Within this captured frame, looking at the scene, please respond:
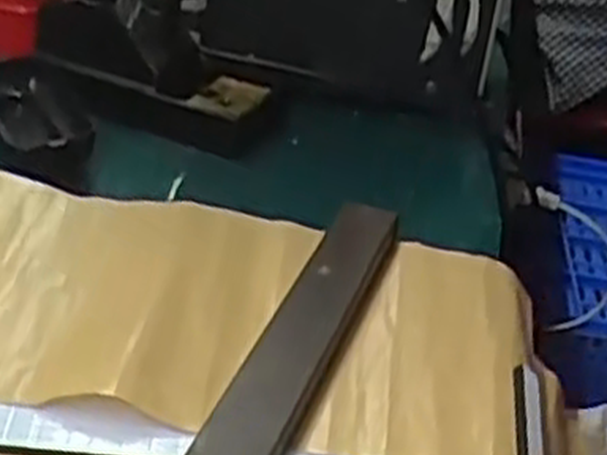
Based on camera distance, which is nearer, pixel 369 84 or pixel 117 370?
pixel 117 370

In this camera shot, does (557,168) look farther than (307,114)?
Yes

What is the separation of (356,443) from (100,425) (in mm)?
101

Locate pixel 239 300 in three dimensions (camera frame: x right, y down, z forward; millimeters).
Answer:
(-29, 33, 472)

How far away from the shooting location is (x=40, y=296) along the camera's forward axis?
1.536 feet

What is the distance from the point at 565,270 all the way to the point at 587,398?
0.14 m

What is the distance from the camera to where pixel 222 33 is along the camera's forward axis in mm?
662

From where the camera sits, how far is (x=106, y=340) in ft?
1.44

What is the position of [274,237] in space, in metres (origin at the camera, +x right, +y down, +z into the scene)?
(-0.015, 0.005, 0.528)

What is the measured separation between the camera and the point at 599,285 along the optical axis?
115.6 cm

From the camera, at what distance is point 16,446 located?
1.296 ft

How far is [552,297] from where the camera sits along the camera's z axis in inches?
44.04

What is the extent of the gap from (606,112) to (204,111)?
0.99 m

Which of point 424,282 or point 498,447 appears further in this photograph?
point 424,282

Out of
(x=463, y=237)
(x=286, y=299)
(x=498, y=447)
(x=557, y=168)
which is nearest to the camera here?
(x=498, y=447)

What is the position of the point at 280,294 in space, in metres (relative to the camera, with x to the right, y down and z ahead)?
(-0.011, 0.031, 0.480)

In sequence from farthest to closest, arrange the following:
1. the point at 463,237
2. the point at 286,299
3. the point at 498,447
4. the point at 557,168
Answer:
the point at 557,168 → the point at 463,237 → the point at 286,299 → the point at 498,447

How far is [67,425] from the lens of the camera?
0.41m

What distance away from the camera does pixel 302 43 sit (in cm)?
65.4

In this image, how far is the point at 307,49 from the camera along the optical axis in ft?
2.15

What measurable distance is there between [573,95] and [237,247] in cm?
97.4

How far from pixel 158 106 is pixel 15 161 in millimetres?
99

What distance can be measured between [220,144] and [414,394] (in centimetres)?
24.2
